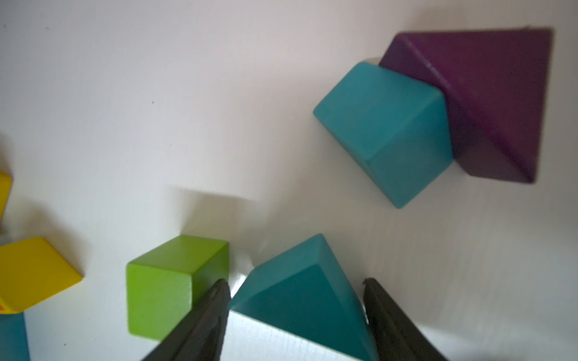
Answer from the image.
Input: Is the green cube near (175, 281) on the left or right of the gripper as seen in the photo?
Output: Left, I think.
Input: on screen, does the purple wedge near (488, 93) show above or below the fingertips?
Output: The purple wedge near (488, 93) appears above the fingertips in the shot.
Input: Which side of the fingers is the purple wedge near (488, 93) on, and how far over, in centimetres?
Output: About 5.6 cm right.
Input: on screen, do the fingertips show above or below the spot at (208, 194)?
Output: In the 2D image, the fingertips are below the spot at (208, 194).
